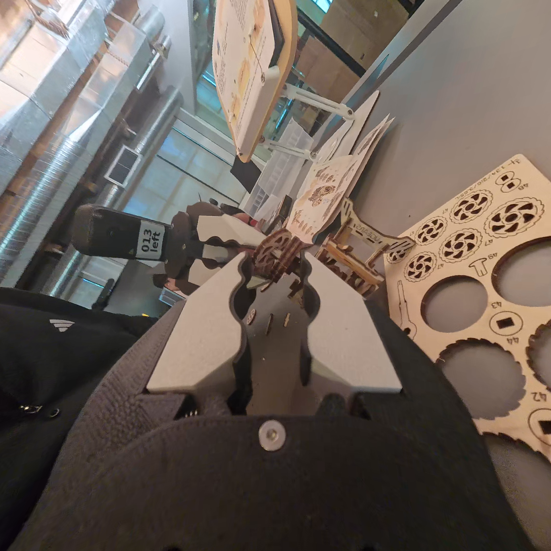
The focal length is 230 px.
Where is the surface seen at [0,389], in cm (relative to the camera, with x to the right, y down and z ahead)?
(-22.9, 9.4, 19.2)

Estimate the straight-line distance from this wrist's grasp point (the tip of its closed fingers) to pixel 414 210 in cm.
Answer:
12.0

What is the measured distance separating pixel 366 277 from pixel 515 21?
0.803 ft

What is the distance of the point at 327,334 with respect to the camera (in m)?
0.08

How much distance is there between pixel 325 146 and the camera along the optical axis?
22.98 inches

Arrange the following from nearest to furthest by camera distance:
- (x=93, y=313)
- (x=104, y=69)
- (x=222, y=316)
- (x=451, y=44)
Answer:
(x=222, y=316), (x=451, y=44), (x=93, y=313), (x=104, y=69)

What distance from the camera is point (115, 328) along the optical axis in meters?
0.34

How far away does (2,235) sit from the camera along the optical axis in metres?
2.57

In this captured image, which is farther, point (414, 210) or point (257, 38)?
point (257, 38)

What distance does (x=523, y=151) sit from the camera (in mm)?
128

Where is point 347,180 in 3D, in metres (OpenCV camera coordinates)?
(0.089, -0.118, 0.285)

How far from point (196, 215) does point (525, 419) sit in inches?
9.88

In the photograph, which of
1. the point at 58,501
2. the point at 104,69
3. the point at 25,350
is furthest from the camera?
the point at 104,69

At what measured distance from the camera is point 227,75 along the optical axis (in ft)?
1.65

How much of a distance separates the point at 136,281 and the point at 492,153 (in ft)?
13.83

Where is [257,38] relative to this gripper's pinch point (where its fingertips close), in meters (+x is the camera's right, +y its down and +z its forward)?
(-0.029, -0.361, 0.213)

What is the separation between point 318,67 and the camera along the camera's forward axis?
9.677 feet

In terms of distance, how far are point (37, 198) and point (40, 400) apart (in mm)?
3692

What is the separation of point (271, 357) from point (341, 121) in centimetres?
57.1

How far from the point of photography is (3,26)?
7.273ft

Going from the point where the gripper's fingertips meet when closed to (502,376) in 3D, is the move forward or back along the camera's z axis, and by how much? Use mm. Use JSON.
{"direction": "back", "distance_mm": 61}

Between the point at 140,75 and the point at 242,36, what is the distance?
4.16 meters

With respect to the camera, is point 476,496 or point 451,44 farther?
point 451,44

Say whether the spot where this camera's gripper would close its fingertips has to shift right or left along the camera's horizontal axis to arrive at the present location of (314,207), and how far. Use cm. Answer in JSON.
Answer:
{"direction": "right", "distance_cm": 6.2}

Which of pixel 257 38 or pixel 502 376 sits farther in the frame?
pixel 257 38

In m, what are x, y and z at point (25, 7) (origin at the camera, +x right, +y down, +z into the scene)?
(-2.444, -2.630, 2.264)

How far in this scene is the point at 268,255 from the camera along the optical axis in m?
0.14
